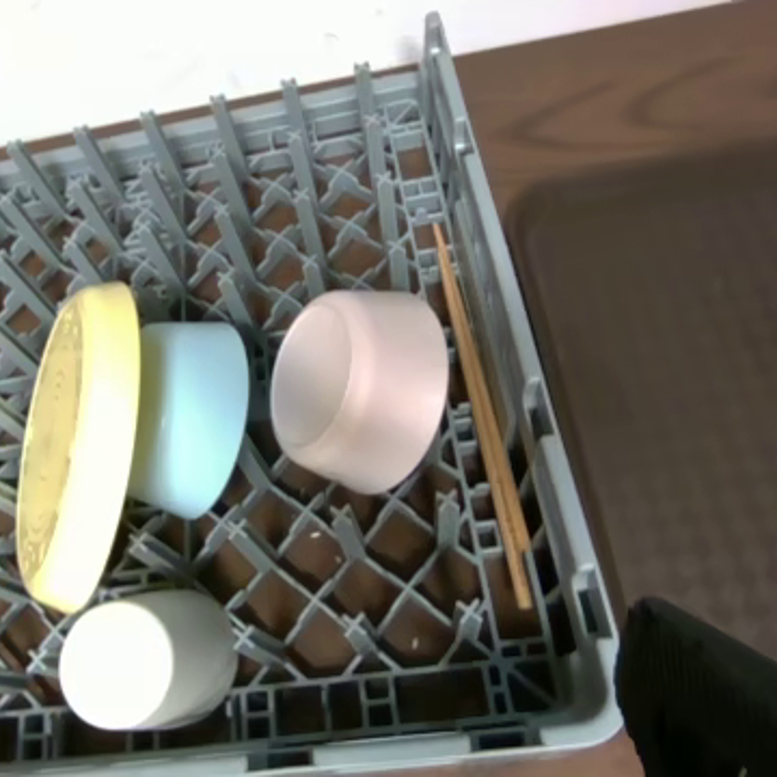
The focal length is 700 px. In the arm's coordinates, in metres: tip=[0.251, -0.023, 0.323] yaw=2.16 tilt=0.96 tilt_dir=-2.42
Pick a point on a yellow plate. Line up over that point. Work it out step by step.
Yellow plate: pixel (83, 411)
Where the gripper would land: (388, 730)
Offset right in the image ≈ -0.124 m
Offset up in the image ≈ 0.126 m
Image right, in the arm's axes = (cos(yaw), sin(yaw)) = (cos(2.16), sin(2.16)) = (-0.556, 0.831)
Image up, in the arm's axes = (-sin(yaw), cos(yaw)) = (-0.831, -0.556)
Move = offset right × image right + offset up × image up = -0.124 × (-0.556, 0.831) + 0.126 × (-0.831, -0.556) = (-0.036, -0.173) m
New position = tip + move = (0.251, -0.023) + (-0.036, -0.173) = (0.215, -0.196) m
Length of the move = √((-0.036)² + (-0.173)²) = 0.177 m
Lined up already (within 0.02 m)? 0.177 ≥ 0.02, so no
